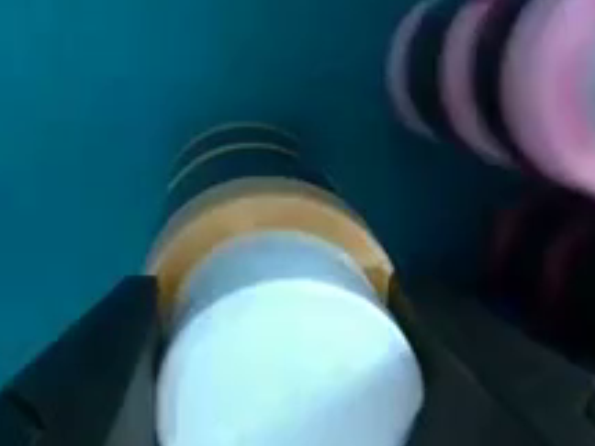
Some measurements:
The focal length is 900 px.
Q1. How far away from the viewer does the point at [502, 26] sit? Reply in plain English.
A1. The point at [502, 26] sits about 0.136 m away.

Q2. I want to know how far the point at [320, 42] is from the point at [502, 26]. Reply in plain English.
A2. Estimated: 0.062 m.

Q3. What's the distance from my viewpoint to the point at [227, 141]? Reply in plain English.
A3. About 0.172 m.

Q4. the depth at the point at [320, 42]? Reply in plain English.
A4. Roughly 0.192 m from the viewpoint.

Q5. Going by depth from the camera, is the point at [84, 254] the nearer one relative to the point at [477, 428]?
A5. Nope.

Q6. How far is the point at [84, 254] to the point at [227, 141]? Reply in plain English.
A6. Roughly 0.045 m in a straight line.

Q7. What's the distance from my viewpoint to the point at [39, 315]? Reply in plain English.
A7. The camera is 0.194 m from the point at [39, 315].

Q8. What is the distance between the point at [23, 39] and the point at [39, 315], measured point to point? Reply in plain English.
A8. About 0.060 m apart.

